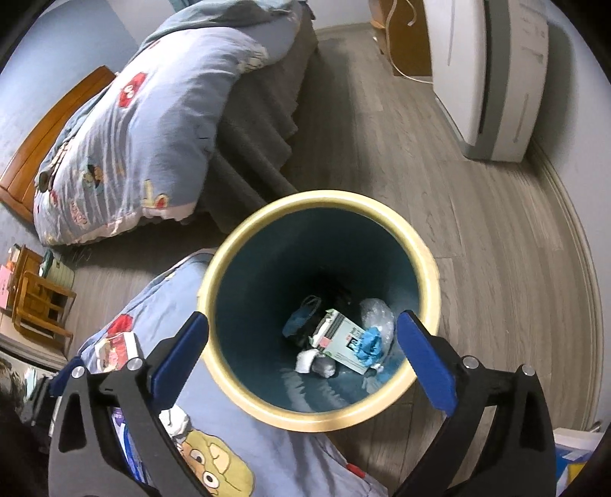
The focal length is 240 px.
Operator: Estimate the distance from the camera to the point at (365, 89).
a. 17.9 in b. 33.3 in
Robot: b
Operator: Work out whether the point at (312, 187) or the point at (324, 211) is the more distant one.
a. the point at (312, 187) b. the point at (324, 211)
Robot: a
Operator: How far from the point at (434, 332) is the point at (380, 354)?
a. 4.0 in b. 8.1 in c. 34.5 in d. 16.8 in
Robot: b
